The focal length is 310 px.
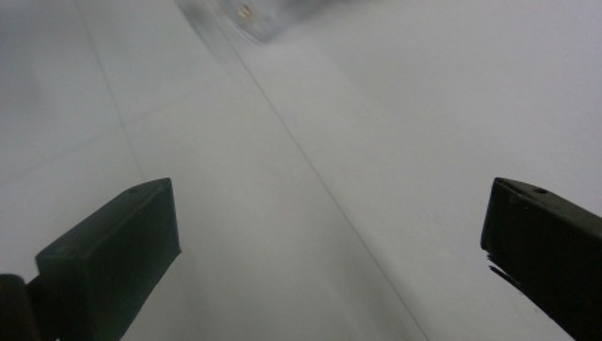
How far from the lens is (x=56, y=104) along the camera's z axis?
21.6 centimetres

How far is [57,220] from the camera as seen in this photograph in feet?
0.590

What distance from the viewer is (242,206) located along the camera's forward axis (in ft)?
0.580

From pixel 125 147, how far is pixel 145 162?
0.065ft

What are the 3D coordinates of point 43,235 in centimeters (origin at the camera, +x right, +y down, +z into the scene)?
(-14.9, 3.8, 17.7)

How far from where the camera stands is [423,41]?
0.221 meters

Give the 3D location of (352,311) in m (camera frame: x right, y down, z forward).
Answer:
(0.026, 0.069, 0.150)

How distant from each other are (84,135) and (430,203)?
0.223 meters

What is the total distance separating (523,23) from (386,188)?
0.170 m

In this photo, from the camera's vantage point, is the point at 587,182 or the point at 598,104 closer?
the point at 587,182

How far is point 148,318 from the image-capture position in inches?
6.10

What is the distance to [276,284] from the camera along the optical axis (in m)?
0.157

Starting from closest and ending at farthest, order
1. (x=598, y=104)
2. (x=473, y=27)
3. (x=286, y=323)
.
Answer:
(x=286, y=323) → (x=598, y=104) → (x=473, y=27)

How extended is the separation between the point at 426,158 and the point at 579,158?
0.288 feet

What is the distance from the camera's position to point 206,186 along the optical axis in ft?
0.602

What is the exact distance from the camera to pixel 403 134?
0.191 meters

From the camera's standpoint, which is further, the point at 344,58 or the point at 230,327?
the point at 344,58

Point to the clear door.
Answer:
(249, 17)
